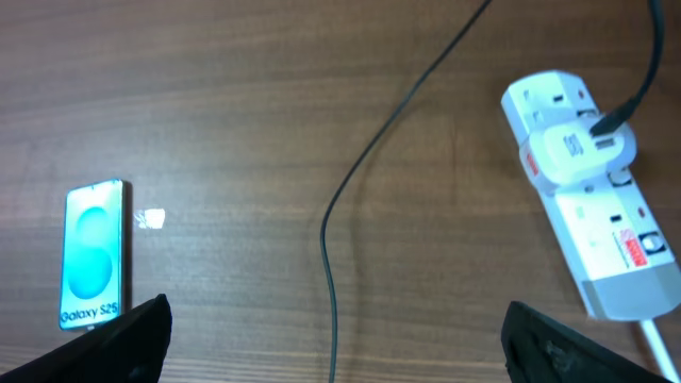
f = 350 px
Is the phone less than 80 centimeters away from the gripper tips or not? Format: JSON
Answer:
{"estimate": true}
